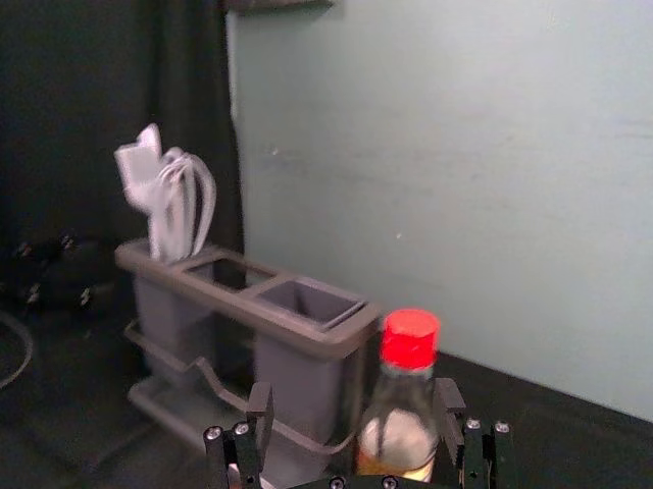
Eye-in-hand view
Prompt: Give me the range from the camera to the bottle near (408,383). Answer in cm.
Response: Approx. 23.0cm

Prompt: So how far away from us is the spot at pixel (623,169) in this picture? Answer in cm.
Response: Approx. 59.0cm

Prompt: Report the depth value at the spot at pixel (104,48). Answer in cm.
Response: Approx. 76.0cm

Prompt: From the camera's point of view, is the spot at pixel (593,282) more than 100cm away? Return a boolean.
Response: False

